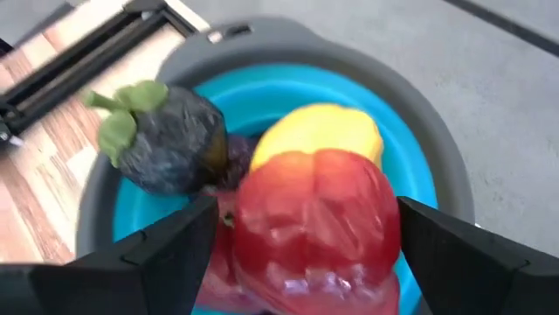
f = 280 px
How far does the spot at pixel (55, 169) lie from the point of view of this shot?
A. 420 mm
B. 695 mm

A

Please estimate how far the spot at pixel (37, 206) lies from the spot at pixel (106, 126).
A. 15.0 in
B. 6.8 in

A

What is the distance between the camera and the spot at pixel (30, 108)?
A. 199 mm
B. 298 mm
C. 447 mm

C

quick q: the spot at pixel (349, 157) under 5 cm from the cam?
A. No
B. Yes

A

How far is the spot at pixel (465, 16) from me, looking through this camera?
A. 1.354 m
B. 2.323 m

A

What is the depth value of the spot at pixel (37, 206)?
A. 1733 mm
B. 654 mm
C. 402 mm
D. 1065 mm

C

